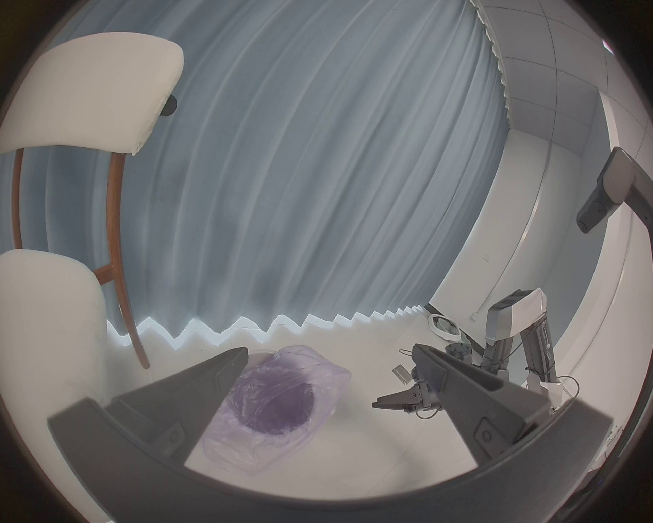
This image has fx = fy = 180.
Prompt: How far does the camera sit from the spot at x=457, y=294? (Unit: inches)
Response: 72.6 in.

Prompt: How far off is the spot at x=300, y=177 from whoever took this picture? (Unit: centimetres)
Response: Estimated at 54.3 cm.

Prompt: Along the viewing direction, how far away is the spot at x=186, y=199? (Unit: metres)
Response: Its depth is about 0.347 m.

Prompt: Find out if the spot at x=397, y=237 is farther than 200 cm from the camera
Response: no

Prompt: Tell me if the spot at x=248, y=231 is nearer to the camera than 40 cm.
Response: no

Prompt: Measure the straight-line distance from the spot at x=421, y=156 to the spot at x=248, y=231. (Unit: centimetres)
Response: That's roughly 82.5 cm.

